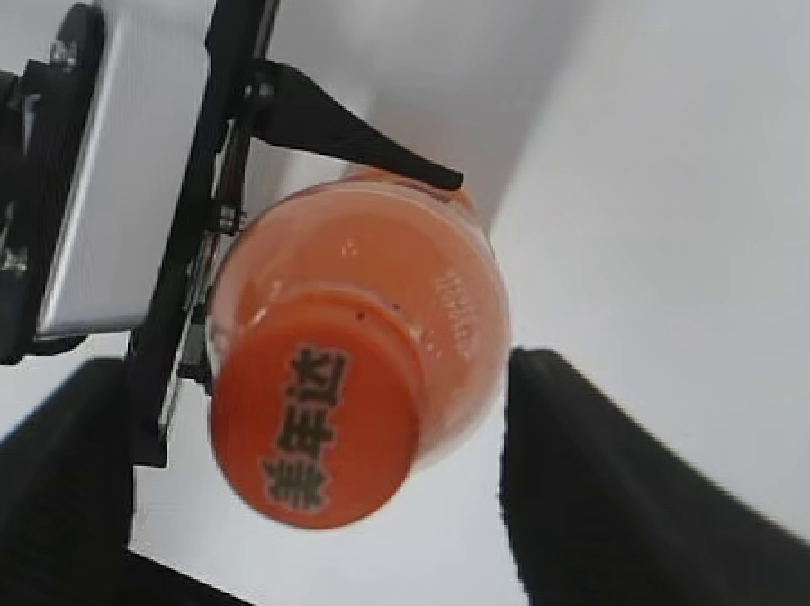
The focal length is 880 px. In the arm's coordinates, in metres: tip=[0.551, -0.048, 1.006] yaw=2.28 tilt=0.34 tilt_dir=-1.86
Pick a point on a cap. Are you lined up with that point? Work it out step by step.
Cap: pixel (317, 434)
Spot straight below the gripper: (319, 421)
Error right in the picture ~ 0.000 m
Error up in the picture ~ -0.001 m
Picture right, in the arm's axes = (cos(yaw), sin(yaw)) = (cos(2.28), sin(2.28)) = (-0.651, 0.759)
Picture up, in the arm's axes = (-sin(yaw), cos(yaw)) = (-0.759, -0.651)
Move = error right * picture right + error up * picture up = 0.000 * (-0.651, 0.759) + (-0.001) * (-0.759, -0.651) = (0.001, 0.001) m
New position = tip + move = (0.551, -0.048) + (0.001, 0.001) = (0.552, -0.047) m
Length of the move = sqrt(0.001**2 + 0.001**2) = 0.001 m
Lined up (within 0.02 m)? 0.001 < 0.02, so yes
